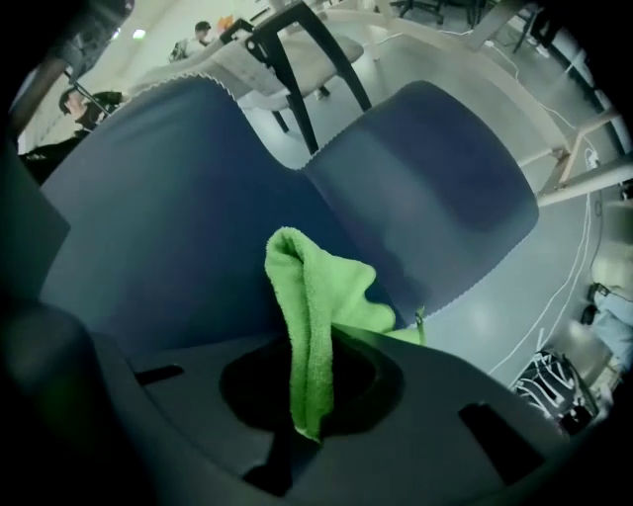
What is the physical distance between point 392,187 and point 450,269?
165 millimetres

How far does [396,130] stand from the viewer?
205 millimetres

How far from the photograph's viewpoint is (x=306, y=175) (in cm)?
26.8

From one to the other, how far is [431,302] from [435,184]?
0.641ft

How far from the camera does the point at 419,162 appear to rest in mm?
196

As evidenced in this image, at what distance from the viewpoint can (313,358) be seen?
78 mm

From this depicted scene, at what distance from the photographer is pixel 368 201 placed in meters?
0.235

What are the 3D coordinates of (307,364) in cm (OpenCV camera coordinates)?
(-0.6, 7.0, 7.9)

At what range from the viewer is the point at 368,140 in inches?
8.90

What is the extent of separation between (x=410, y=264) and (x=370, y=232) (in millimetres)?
84

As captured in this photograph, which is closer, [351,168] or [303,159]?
[351,168]

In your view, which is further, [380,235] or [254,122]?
[254,122]

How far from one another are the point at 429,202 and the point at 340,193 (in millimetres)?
150

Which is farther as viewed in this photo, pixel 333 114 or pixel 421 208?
pixel 333 114

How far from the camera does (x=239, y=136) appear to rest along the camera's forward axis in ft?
0.469

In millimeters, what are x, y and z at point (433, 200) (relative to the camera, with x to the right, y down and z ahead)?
(188, -81, 195)

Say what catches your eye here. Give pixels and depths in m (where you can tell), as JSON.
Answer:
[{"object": "seat", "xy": [424, 188], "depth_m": 0.199}, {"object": "green cloth", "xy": [309, 314]}]

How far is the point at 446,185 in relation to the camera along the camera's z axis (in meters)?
0.184
